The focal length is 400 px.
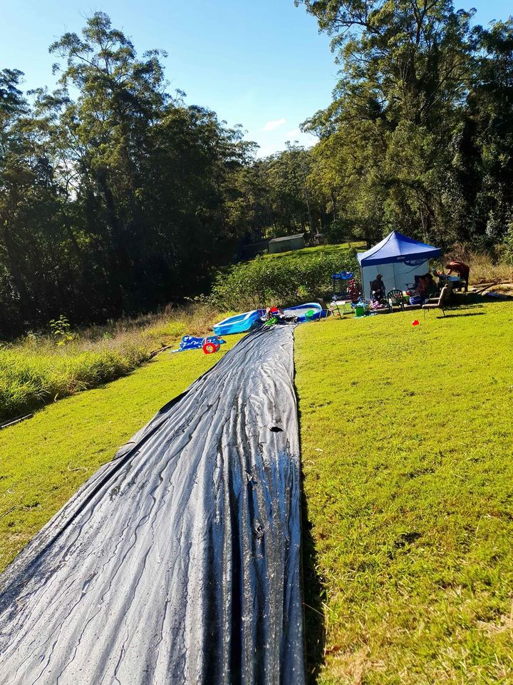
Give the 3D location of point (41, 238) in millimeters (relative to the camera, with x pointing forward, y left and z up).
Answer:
(26484, 14357, 6928)

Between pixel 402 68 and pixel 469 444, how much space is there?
22.2 meters

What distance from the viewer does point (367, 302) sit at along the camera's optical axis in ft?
45.6

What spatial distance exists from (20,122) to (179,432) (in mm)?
26239

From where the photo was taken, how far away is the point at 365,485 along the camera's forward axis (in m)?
3.53

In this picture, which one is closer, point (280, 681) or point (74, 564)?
point (280, 681)

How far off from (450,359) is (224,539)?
5014 mm

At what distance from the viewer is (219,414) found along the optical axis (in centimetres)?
579

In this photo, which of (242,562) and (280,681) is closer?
(280,681)

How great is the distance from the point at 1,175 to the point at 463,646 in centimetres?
2851

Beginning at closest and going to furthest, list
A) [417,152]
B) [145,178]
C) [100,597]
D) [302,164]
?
1. [100,597]
2. [417,152]
3. [145,178]
4. [302,164]

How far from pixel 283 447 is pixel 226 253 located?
115ft

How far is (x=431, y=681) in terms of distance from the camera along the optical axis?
1928 mm

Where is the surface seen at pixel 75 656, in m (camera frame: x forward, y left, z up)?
(2.35, 1.07, -1.86)

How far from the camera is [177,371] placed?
31.1 feet

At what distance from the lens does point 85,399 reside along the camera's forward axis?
8.35 metres

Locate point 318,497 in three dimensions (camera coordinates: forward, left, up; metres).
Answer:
(3.49, -0.55, -1.37)

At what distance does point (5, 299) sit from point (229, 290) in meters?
19.0

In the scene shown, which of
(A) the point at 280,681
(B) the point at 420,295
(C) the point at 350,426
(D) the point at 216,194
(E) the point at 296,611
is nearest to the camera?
(A) the point at 280,681

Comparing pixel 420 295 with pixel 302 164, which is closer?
pixel 420 295

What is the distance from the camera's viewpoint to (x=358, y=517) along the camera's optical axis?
3150 mm

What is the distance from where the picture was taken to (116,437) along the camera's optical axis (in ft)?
19.1

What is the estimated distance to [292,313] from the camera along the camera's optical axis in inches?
570
